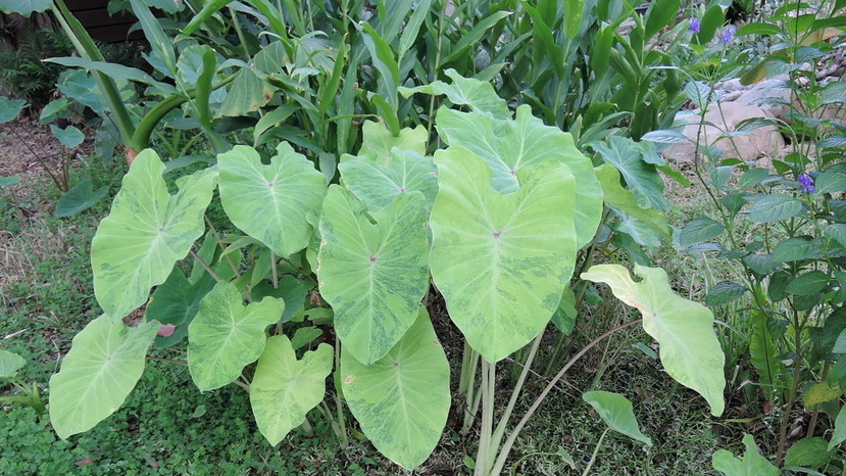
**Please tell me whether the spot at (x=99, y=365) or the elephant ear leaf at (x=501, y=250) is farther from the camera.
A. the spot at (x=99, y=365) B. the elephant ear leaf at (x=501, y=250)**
A.

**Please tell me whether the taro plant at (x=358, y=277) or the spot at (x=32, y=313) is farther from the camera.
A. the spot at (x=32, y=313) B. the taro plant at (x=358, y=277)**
A.

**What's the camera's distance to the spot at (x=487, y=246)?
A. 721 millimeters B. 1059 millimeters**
B.

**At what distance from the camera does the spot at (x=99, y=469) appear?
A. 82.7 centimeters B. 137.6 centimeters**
B.

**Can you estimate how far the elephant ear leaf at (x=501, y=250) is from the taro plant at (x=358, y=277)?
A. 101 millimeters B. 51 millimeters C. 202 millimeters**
C.

